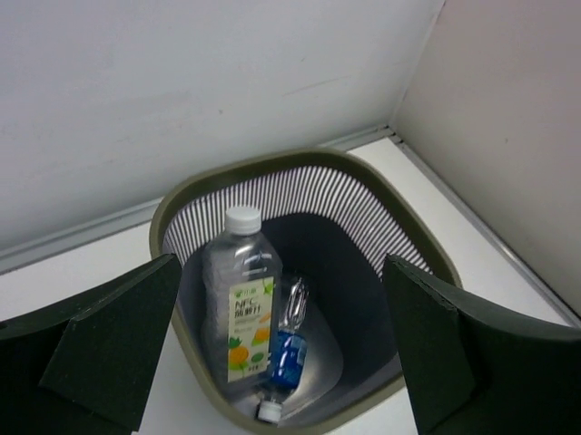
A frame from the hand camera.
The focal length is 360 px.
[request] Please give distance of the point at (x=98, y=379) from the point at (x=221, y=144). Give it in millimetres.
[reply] I'd say 655 millimetres.
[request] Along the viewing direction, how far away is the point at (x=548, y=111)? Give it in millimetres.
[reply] I'd say 656 millimetres.
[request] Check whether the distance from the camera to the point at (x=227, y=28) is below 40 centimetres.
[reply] No
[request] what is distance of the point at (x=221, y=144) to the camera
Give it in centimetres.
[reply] Roughly 71.0 centimetres.
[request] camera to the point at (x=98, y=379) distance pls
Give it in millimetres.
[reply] That's 90 millimetres.
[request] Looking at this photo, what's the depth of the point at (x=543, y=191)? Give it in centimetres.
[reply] I'd say 72.0 centimetres.
